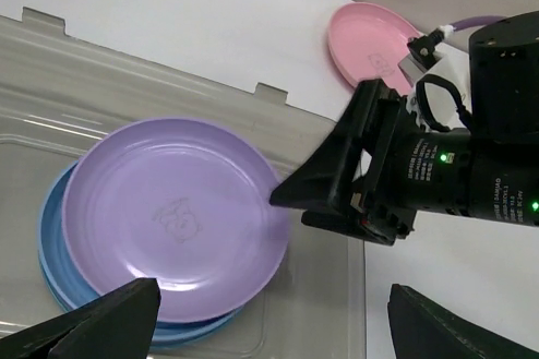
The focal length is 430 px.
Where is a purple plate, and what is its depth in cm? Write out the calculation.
Pixel: (165, 203)
Edge pixels: (72, 172), (279, 262)
Apparent span = sqrt((279 - 72)**2 + (262 - 172)**2) = 226 px
Actual span ~ 19.7 cm
Distance from the camera = focal length * actual span / apparent span = 430 * 19.7 / 226 = 37.5 cm
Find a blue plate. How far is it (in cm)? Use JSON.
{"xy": [71, 290], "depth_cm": 34.3}
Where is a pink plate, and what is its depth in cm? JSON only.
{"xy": [369, 36], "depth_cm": 68.2}
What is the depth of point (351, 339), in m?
0.38
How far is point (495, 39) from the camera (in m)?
0.21
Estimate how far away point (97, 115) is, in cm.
44.8
